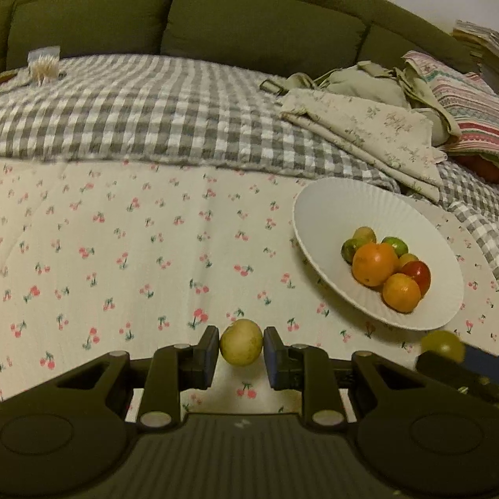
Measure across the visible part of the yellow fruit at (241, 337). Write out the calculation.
True size: about 2.6 cm
Opposite edges: (240, 367), (242, 318)
Size in pixels = sqrt((242 - 240)^2 + (367 - 318)^2) = 49 px
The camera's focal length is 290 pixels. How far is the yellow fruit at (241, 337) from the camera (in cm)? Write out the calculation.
Depth = focal length * true size / size in pixels = 290 * 2.6 / 49 = 15.4 cm
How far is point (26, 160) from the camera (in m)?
0.32
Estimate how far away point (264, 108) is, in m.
0.42
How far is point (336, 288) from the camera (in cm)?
22.3
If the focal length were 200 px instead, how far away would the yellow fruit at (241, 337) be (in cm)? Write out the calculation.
Depth = focal length * true size / size in pixels = 200 * 2.6 / 49 = 10.6 cm
